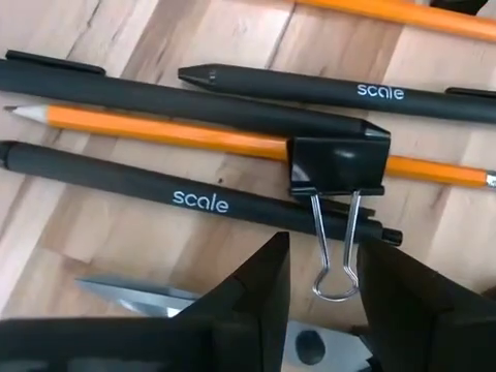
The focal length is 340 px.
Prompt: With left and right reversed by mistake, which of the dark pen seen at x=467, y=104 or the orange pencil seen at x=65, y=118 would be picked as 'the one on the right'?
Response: the orange pencil

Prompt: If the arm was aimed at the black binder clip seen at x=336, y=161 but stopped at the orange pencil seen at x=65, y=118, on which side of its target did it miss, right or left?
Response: left

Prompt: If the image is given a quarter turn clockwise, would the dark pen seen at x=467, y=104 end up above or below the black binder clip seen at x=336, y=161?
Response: below

